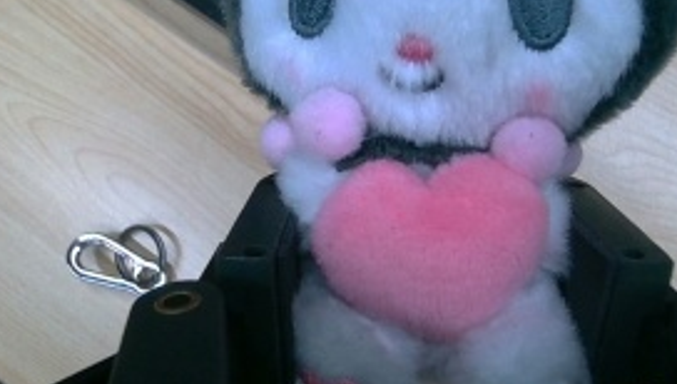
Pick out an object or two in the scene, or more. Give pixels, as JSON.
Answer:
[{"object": "soft plush doll", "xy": [434, 143]}]

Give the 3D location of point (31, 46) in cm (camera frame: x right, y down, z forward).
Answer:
(-15.7, -7.5, 28.8)

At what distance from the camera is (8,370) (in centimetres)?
28.1

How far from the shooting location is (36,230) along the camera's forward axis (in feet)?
0.928

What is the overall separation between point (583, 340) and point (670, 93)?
225 mm

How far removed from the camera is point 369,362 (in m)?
0.076

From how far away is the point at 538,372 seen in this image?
7.1cm

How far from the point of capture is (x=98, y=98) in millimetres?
282

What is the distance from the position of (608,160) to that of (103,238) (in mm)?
249

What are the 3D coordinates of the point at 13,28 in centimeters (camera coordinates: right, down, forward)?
(-16.7, -8.4, 29.0)

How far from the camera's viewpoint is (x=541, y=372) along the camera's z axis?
0.072 meters

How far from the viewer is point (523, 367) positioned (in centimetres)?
7.1

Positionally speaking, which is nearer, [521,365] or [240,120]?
[521,365]

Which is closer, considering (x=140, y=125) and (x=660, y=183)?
(x=660, y=183)

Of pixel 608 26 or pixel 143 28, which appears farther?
pixel 143 28

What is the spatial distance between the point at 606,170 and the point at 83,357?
0.894 feet

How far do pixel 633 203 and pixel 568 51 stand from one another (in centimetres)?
21.7

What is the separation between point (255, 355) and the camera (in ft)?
0.253
